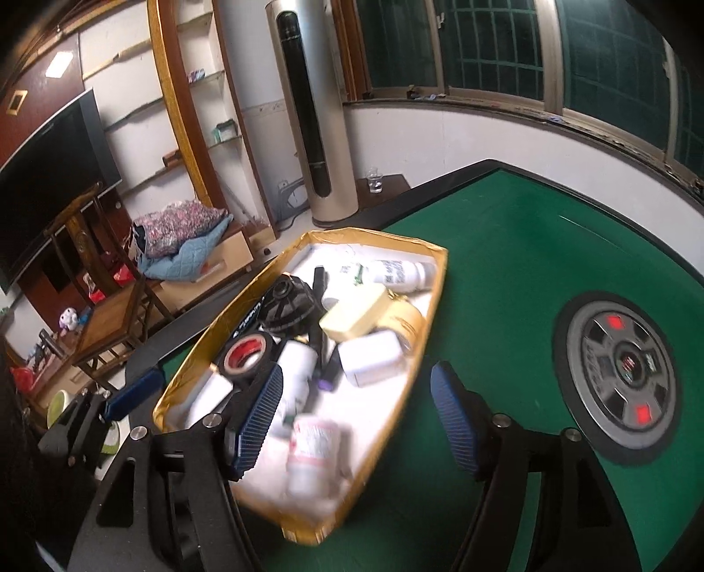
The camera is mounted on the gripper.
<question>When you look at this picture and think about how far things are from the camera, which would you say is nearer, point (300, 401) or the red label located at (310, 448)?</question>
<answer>red label located at (310, 448)</answer>
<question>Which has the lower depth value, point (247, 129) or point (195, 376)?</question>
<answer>point (195, 376)</answer>
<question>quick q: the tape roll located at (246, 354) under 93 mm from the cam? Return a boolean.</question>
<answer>False</answer>
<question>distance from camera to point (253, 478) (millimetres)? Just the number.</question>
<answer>170</answer>
